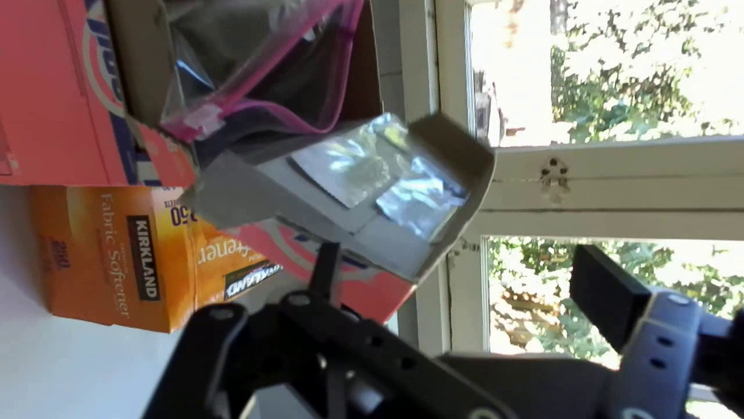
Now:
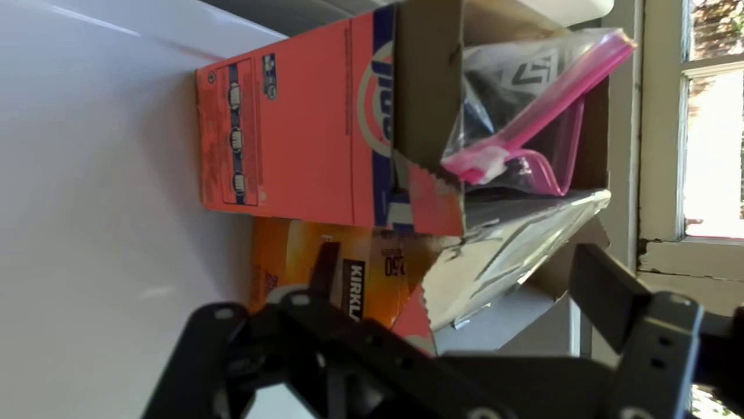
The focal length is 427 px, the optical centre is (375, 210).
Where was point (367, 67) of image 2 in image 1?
[84, 24]
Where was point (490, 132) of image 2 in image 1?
[211, 89]
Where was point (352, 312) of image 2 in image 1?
[145, 264]
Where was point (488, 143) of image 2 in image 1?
[207, 100]
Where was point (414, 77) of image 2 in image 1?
[129, 37]
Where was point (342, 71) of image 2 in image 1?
[60, 29]
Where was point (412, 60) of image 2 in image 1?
[124, 20]
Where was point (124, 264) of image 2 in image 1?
out of view
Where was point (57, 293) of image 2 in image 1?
out of view
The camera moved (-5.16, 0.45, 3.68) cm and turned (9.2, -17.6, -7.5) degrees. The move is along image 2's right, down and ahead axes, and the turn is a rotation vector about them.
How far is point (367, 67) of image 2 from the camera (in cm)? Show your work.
Match in image 1: (84, 24)
Lens distortion: small
With the camera's turn undone = (84, 24) rotated by (-9.2, 17.6, 7.5) degrees = (274, 97)
Parallax in x = 274 - 367 = -93 px
Pixels from centre = 274 - 375 = -101 px
Depth = (focal length * move right - pixels from centre * move ahead) / parallax = (427 * (-5.16) - (-101) * 3.68) / (-93) = (-2203.32 - (-371.68)) / (-93) = -1831.64 / (-93) = 19.7 cm
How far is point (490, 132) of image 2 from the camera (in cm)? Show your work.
Match in image 1: (211, 89)
Lens distortion: small
With the camera's turn undone = (211, 89) rotated by (-9.2, 17.6, 7.5) degrees = (363, 155)
Parallax in x = 363 - 490 = -127 px
Pixels from centre = 363 - 375 = -12 px
Depth = (focal length * move right - pixels from centre * move ahead) / parallax = (427 * (-5.16) - (-12) * 3.68) / (-127) = (-2203.32 - (-44.16)) / (-127) = -2159.16 / (-127) = 17.0 cm
